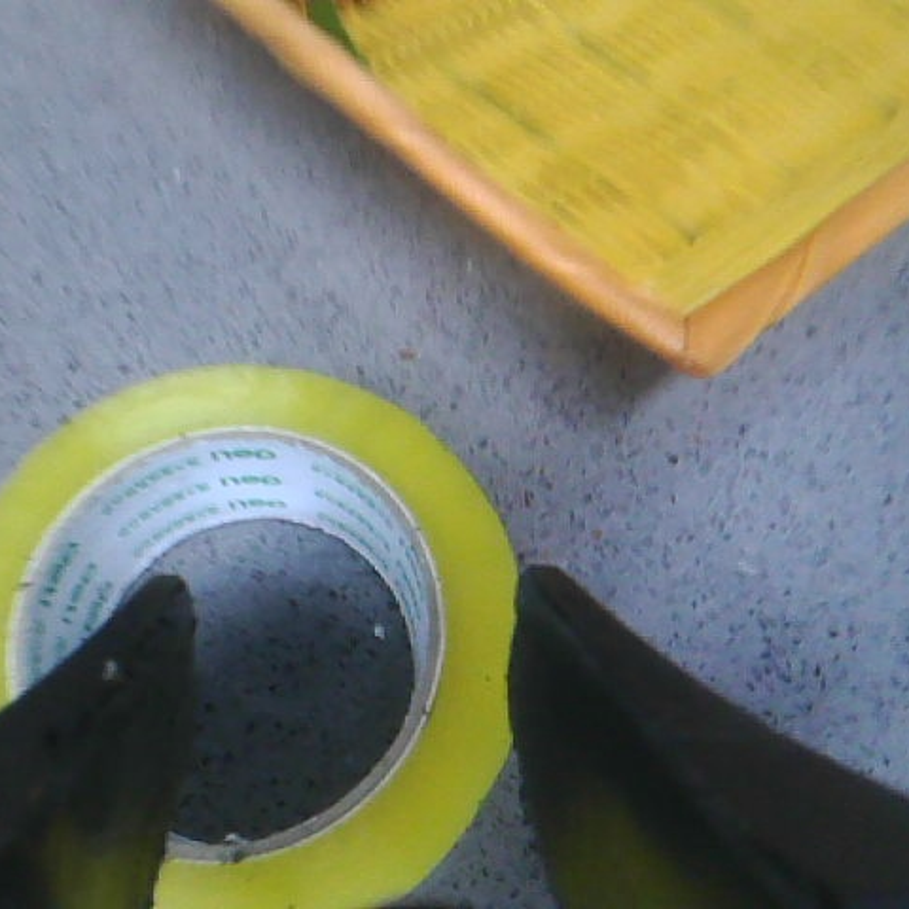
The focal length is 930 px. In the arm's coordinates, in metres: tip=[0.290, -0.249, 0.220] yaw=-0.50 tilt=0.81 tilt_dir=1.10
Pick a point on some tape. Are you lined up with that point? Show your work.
Tape: pixel (190, 453)
Spot straight below the gripper: (337, 764)
Offset right in the picture ≈ -0.033 m
Offset up in the picture ≈ 0.056 m
Picture right, in the arm's axes = (cos(yaw), sin(yaw)) = (cos(-0.50), sin(-0.50)) = (0.878, -0.479)
Picture up, in the arm's axes = (-sin(yaw), cos(yaw)) = (0.479, 0.878)
Move = offset right × picture right + offset up × picture up = -0.033 × (0.878, -0.479) + 0.056 × (0.479, 0.878) = (-0.002, 0.065) m
Target = tip + move = (0.290, -0.249) + (-0.002, 0.065) = (0.288, -0.184) m
Length of the move = √((-0.002)² + 0.065²) = 0.065 m
Lined up (within 0.02 m)? 0.065 ≥ 0.02, so no
